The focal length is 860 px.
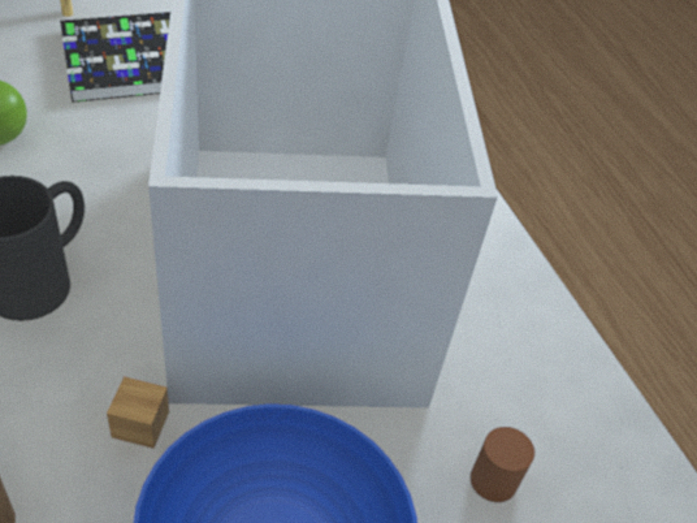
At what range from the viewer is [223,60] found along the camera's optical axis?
0.767 metres

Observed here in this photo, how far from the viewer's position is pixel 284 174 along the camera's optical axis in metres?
0.828

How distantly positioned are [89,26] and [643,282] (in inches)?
55.03

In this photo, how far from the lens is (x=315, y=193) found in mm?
495

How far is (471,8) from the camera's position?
2655 millimetres

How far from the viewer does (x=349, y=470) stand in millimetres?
592

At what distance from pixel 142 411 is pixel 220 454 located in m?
0.064

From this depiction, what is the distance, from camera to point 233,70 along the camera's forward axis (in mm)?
775

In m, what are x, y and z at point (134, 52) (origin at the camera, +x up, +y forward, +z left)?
(0.221, 0.918, 0.228)

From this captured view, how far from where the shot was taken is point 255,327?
0.581 metres

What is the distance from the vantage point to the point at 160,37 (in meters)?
0.942

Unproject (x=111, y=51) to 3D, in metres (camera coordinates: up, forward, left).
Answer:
(0.223, 0.915, 0.252)

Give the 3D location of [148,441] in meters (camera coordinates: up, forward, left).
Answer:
(-0.130, 0.608, 0.144)

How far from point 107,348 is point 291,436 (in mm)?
175

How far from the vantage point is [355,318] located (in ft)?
1.903
